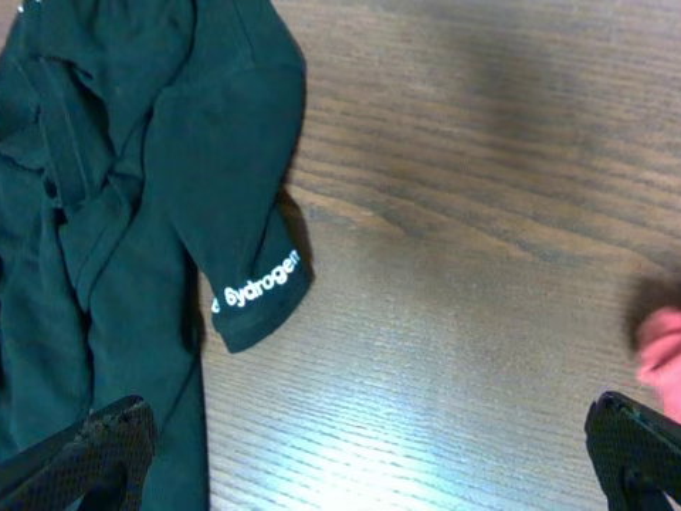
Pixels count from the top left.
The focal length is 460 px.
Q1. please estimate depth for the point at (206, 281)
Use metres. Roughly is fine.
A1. ~0.28 metres

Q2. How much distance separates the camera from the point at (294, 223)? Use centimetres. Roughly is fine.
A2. ~28 centimetres

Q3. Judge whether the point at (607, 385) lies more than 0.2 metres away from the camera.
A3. Yes

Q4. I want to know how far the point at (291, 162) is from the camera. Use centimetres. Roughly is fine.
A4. ~29 centimetres

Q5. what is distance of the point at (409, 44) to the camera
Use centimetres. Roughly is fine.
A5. ~29 centimetres

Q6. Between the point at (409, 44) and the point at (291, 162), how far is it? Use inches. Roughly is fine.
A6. ~4 inches

